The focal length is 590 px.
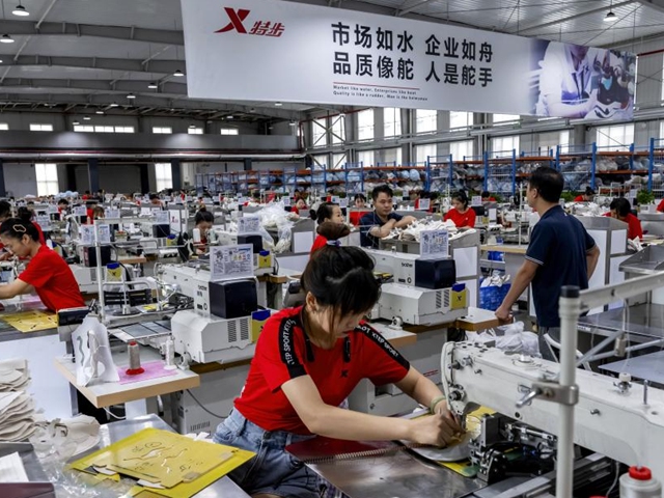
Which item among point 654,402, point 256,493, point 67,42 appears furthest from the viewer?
point 67,42

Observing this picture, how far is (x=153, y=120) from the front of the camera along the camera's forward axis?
25275 millimetres

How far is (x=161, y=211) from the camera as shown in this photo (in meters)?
9.49

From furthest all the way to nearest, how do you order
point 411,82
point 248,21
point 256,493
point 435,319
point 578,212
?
1. point 578,212
2. point 411,82
3. point 248,21
4. point 435,319
5. point 256,493

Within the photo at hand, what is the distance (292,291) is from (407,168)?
12.9 meters

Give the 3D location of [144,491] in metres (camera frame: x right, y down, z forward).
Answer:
(-0.48, 0.62, 1.52)

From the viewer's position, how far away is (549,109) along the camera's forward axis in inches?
239

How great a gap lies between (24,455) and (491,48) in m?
5.18

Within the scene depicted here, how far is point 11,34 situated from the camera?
10.9 metres

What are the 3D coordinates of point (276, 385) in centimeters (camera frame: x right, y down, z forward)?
(-16, 40, 172)

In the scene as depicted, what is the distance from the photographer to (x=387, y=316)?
12.1 ft

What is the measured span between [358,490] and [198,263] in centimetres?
245

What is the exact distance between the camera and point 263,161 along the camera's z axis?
2567 cm

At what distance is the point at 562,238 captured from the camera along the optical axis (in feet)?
9.85

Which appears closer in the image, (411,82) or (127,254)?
(411,82)

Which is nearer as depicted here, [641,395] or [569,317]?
[569,317]

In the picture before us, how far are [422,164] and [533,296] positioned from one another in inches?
579

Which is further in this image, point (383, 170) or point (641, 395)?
point (383, 170)

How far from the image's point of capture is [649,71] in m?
13.8

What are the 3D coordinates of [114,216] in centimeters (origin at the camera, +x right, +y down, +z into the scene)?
(-341, -51, 934)

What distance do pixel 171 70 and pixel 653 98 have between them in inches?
463

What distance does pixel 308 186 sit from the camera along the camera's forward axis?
1879 cm

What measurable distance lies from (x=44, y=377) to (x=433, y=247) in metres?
2.51
